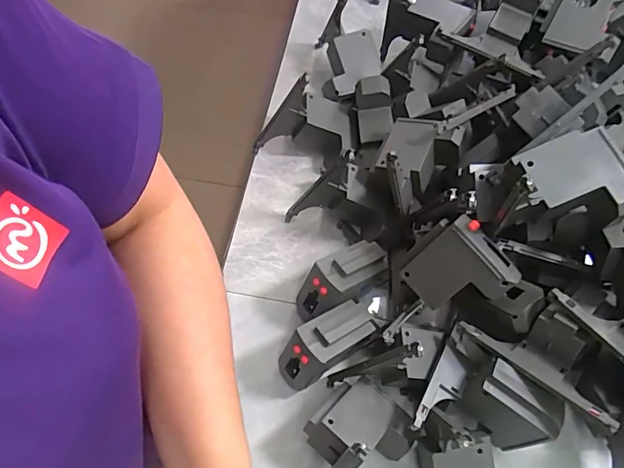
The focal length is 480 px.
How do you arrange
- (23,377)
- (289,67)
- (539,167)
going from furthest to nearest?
1. (289,67)
2. (539,167)
3. (23,377)

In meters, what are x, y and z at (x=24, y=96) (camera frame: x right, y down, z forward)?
(-0.118, -0.056, 0.197)

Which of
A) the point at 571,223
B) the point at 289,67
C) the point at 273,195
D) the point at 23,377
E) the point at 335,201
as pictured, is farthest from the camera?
the point at 289,67

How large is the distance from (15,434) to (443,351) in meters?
0.361

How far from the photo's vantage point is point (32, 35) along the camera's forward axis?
206 millimetres

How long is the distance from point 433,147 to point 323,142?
5.57 inches

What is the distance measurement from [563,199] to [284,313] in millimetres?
287

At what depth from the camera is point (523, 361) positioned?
408 mm

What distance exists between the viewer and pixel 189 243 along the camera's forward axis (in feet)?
1.026

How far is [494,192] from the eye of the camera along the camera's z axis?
17.85 inches

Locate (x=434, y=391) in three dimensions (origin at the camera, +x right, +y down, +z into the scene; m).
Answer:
(0.108, 0.140, 0.418)

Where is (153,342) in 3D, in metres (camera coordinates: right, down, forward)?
(-0.098, 0.067, 0.287)

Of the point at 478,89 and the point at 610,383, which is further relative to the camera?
the point at 478,89

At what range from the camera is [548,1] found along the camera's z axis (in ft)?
1.932

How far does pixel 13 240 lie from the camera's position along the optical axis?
18.0 centimetres

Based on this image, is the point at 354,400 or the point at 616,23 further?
the point at 616,23

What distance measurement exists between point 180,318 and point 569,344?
1.042ft

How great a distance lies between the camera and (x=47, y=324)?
0.618ft

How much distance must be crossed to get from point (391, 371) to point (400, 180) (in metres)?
0.187

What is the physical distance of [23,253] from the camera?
7.22 inches

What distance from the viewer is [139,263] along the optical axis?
0.968 feet

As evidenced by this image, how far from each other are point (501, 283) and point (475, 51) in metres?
0.302
